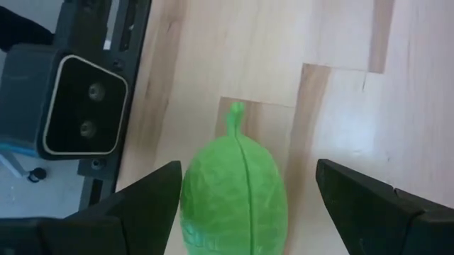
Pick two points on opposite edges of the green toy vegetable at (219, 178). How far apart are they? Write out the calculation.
True span ≈ 4.5 cm
Edges: (183, 178), (281, 178)
Span in the image = 281 − 183 = 98 px
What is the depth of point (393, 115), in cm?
12.2
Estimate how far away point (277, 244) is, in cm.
9.6
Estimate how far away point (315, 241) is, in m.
0.123
